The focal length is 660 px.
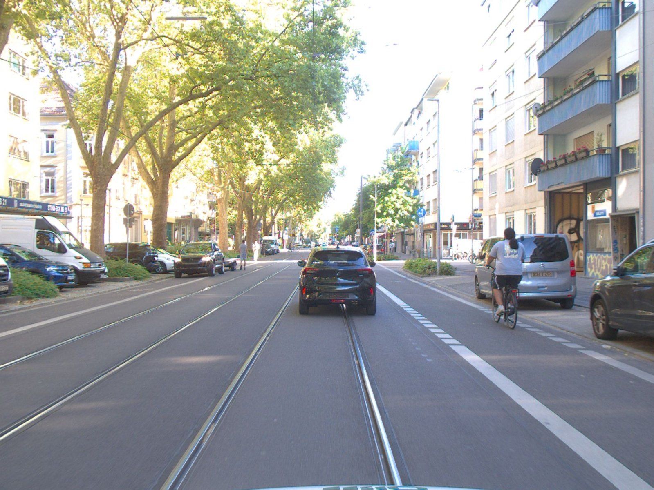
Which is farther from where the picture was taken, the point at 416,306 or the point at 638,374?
the point at 416,306

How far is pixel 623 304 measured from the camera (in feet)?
34.9

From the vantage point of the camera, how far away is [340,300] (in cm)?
1346

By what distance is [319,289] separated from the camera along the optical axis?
44.9 ft

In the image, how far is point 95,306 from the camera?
1745cm

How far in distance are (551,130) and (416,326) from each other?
22113mm

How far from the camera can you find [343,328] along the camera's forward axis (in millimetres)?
12135

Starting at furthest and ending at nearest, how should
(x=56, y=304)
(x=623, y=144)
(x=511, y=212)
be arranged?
(x=511, y=212) → (x=623, y=144) → (x=56, y=304)

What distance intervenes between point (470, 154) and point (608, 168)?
129 ft

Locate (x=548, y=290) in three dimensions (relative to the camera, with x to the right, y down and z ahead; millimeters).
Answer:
(5550, 1090, 16449)

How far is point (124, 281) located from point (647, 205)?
20.8 meters

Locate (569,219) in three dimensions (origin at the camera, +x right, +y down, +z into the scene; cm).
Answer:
(1201, -118, 3241)

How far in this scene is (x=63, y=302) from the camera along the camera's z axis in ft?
63.7

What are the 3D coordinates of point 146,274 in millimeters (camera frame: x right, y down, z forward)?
(-8386, 1298, 30976)

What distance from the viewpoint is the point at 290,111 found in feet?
110

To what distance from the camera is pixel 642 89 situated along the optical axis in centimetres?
2231

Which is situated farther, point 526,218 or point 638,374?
point 526,218

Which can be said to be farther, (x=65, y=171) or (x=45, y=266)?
(x=65, y=171)

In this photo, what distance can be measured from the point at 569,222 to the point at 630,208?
851cm

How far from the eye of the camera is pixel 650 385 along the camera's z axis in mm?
7616

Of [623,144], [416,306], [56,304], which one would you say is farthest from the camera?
[623,144]

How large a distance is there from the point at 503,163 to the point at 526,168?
14.9ft

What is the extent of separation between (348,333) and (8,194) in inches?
1556
